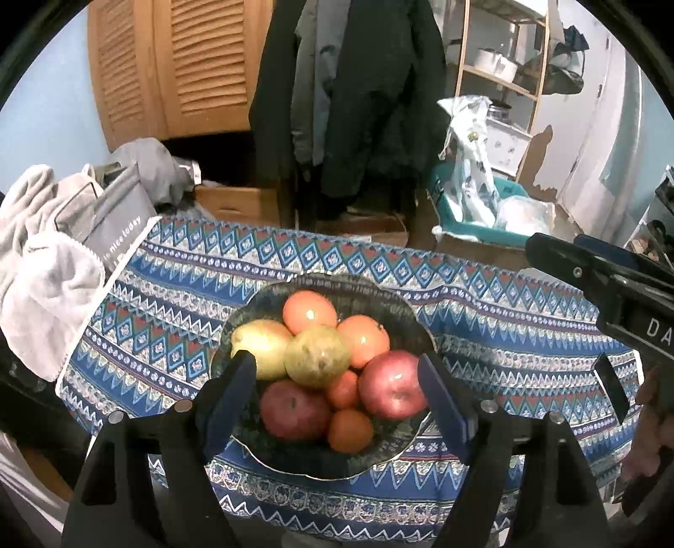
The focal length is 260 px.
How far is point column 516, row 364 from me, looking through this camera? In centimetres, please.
~29.7 centimetres.
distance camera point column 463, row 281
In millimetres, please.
~350 millimetres.
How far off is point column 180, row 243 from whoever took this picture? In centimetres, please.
~40.3 centimetres.
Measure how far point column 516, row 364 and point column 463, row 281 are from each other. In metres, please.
~0.152 metres.
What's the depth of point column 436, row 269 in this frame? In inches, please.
~14.5 inches.
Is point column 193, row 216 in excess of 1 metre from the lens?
No.
